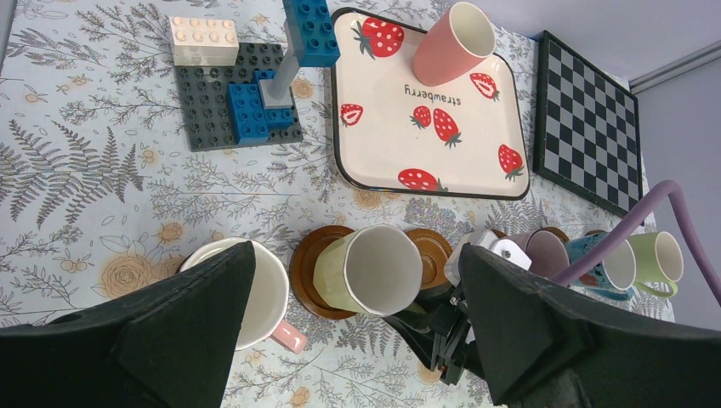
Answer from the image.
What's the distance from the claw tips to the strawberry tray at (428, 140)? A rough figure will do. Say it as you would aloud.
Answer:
Forty-three centimetres.
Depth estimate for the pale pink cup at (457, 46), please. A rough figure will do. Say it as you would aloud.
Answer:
Forty-seven centimetres.
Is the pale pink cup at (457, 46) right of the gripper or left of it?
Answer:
Right.
